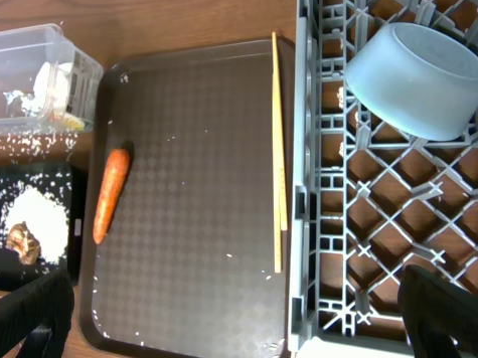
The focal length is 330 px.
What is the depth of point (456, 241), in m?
0.317
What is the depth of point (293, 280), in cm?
27.4
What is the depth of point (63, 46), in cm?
43.4
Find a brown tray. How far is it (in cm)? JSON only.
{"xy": [183, 289], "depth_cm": 41.2}
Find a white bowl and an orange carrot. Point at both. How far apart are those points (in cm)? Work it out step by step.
White bowl: at (416, 76), depth ≈ 24.5 cm
Orange carrot: at (117, 168), depth ≈ 44.4 cm
Offset in the image plane ≈ 30.3 cm
Depth offset = 44.4 − 24.5 = 19.9 cm
Total distance = √(offset in the image plane² + depth offset²) = √(30.3² + 19.9²) = 36.3 cm
